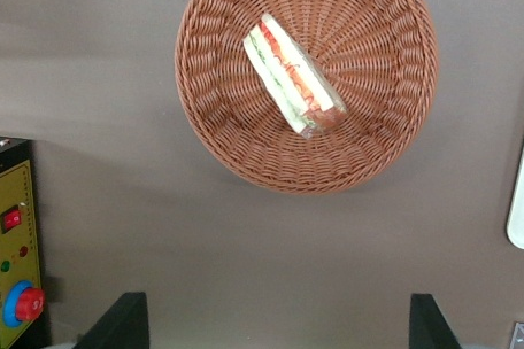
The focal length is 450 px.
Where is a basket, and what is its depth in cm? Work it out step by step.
Position in the image: (387, 123)
Edge pixels: (175, 61), (437, 61)
Span in pixels = 437 − 175 = 262 px
Real span ≈ 29.0 cm
Depth = focal length × real span ÷ span in pixels = 450 × 29.0 ÷ 262 = 49.8 cm
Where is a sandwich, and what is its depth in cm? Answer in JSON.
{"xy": [293, 79], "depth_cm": 45.6}
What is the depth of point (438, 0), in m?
0.529
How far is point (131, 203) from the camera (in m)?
0.605
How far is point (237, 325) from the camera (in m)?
0.666
